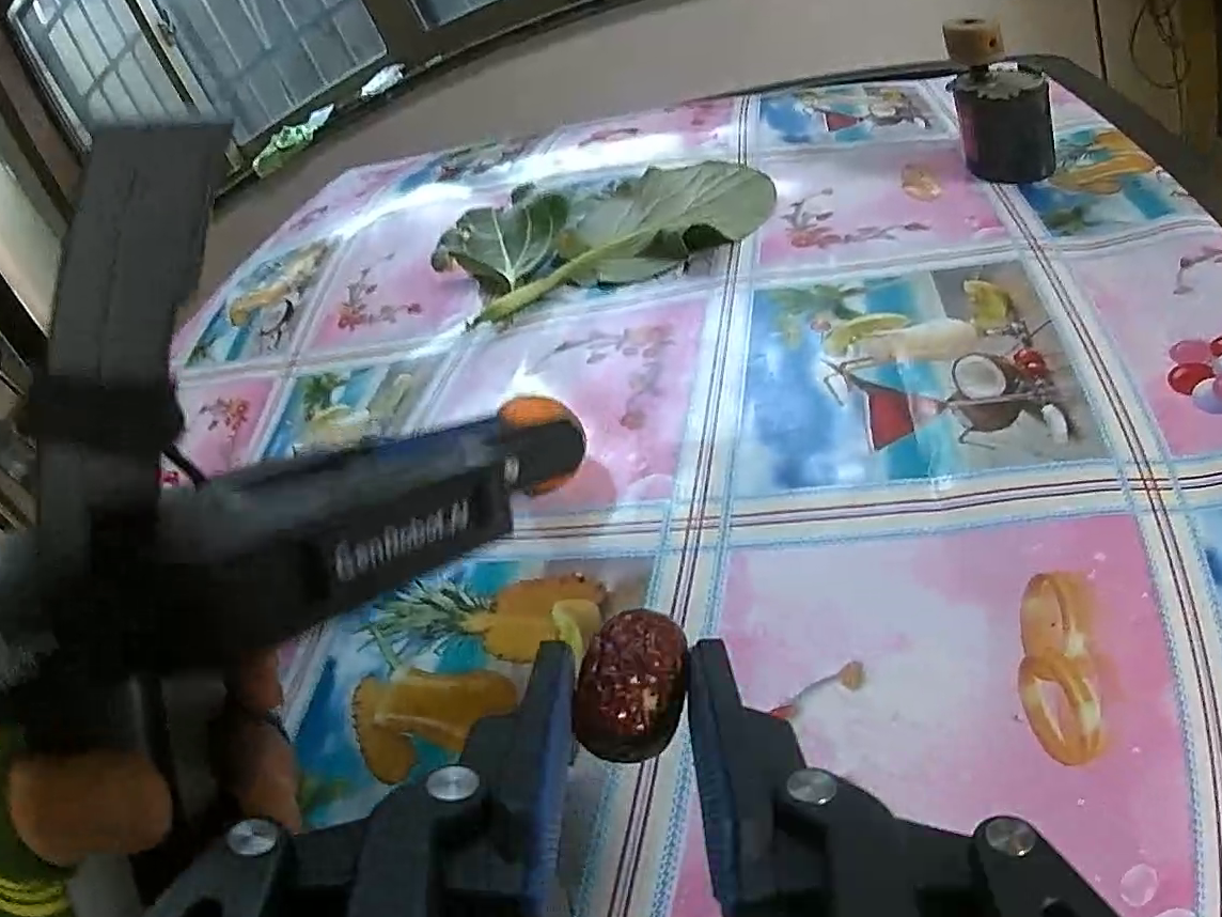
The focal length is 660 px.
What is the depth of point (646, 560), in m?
0.209
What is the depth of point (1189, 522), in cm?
13.8
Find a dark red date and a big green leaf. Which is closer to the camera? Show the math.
Dark red date: at (630, 688), depth ≈ 11.2 cm
Big green leaf: at (500, 249), depth ≈ 37.9 cm
Comparison: 11.2 < 37.9
Closer: dark red date
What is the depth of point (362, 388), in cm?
36.5
